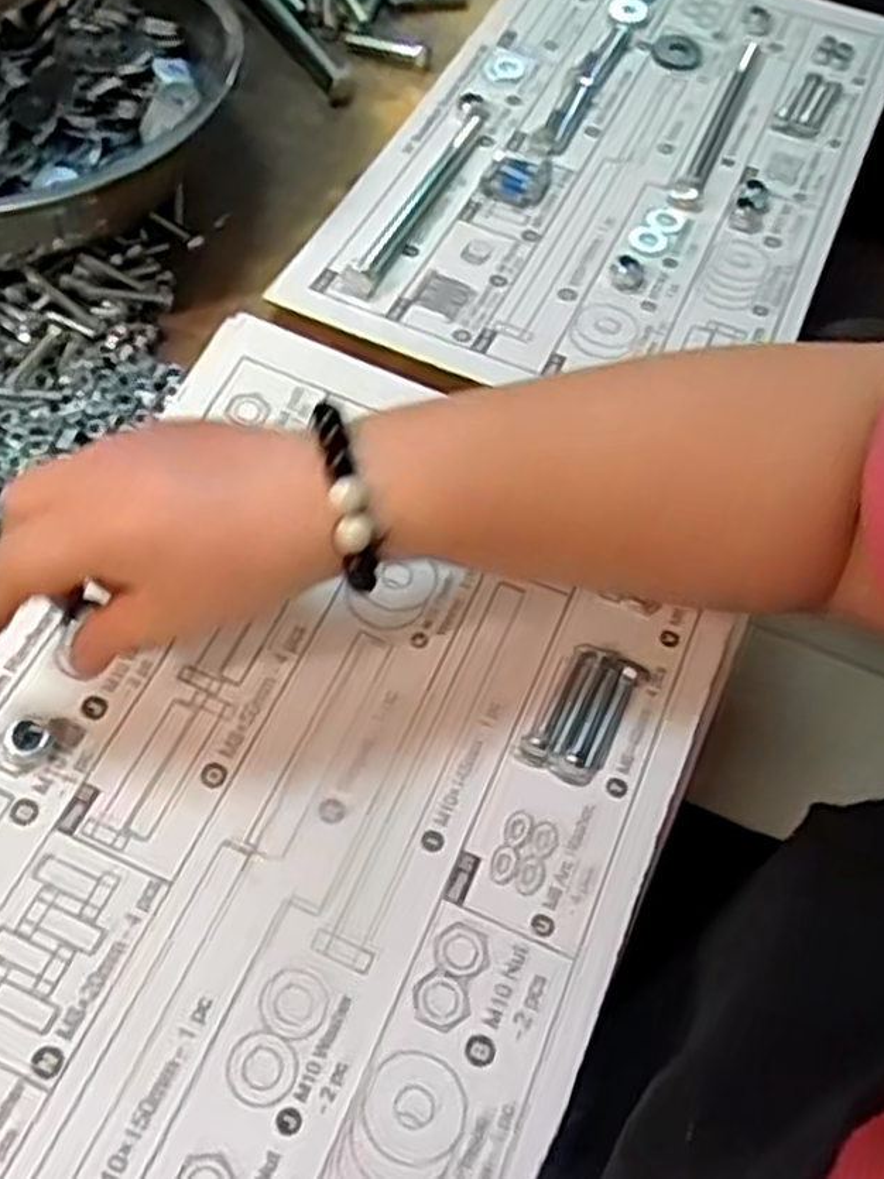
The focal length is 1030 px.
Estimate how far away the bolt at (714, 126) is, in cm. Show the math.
Edge pixels: (761, 45), (678, 206)
True span ≈ 10.3 cm
Span in the image = √((761 - 678)² + (206 - 45)²) = 181 px
Depth = focal length × true span / span in the image = 1030 × 10.3 / 181 = 58.6 cm
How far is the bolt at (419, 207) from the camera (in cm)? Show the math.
Edge pixels: (483, 104), (350, 294)
True span ≈ 12.1 cm
Span in the image = √((483 - 350)² + (294 - 104)²) = 232 px
Depth = focal length × true span / span in the image = 1030 × 12.1 / 232 = 53.7 cm
